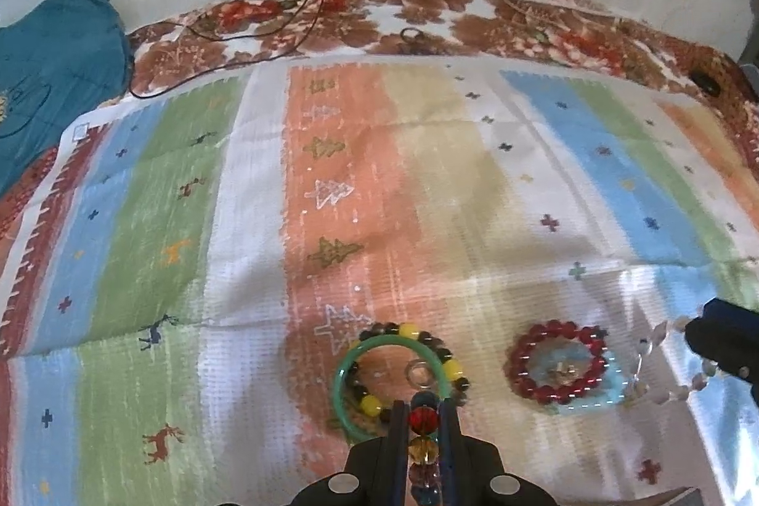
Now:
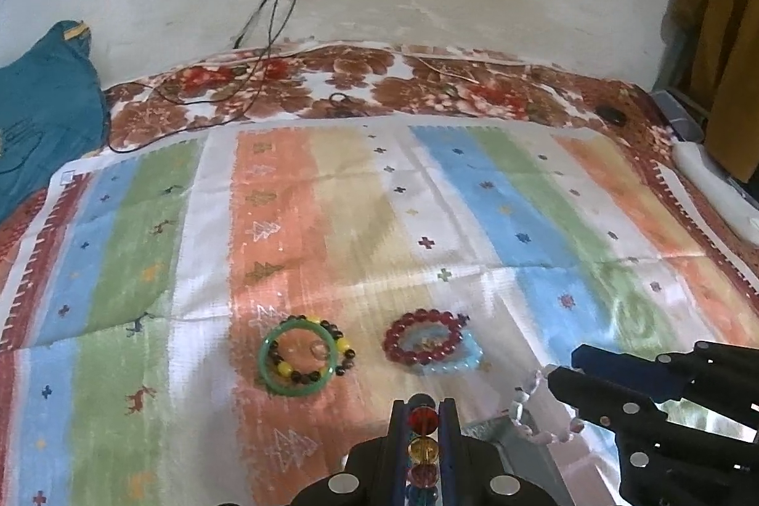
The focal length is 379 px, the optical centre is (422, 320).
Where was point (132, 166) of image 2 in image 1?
[157, 112]
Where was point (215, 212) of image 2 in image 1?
[262, 166]
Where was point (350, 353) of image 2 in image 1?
[462, 383]
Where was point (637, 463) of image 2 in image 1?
on the gripper
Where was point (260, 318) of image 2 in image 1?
[330, 324]
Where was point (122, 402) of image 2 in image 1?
[140, 444]
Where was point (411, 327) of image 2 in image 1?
[541, 345]
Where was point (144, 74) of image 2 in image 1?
[174, 12]
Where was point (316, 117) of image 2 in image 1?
[386, 53]
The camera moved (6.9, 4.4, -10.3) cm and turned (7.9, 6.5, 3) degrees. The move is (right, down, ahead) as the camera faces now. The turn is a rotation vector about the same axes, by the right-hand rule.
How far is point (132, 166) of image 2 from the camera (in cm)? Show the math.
Same point in image 1: (157, 112)
Lens distortion: too large to triangulate
Estimated depth ≈ 46.2 cm
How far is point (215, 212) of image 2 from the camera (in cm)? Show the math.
Same point in image 1: (262, 166)
Lens distortion: too large to triangulate
Estimated depth ≈ 42.1 cm
